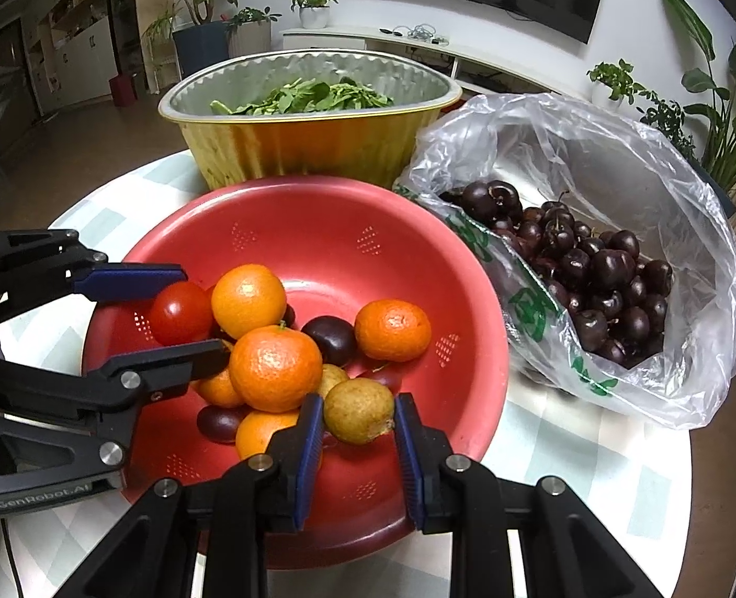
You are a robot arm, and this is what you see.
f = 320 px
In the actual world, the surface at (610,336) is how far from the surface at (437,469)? 0.173 m
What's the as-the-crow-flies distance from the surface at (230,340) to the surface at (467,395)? 0.111 m
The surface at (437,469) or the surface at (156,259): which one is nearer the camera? the surface at (437,469)
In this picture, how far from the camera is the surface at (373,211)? 0.179 m
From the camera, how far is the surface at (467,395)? 0.117 m
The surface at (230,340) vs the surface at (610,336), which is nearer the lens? the surface at (230,340)
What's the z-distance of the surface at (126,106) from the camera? 1.737 m
